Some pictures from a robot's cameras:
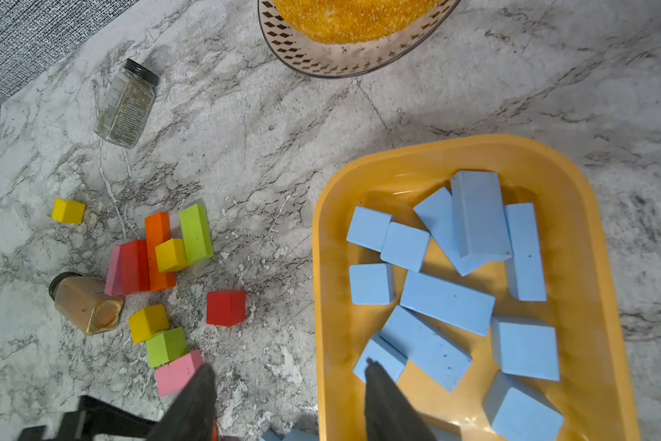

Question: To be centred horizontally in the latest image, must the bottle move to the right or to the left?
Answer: right

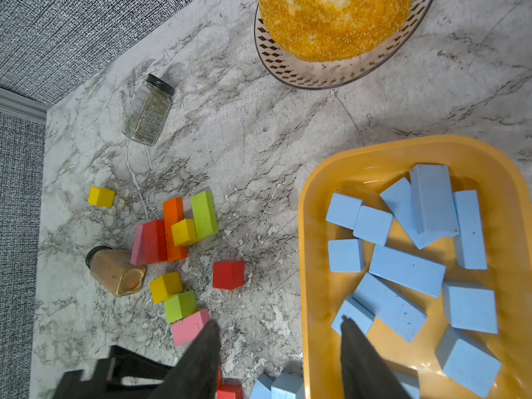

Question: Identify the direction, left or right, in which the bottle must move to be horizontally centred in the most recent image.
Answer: right

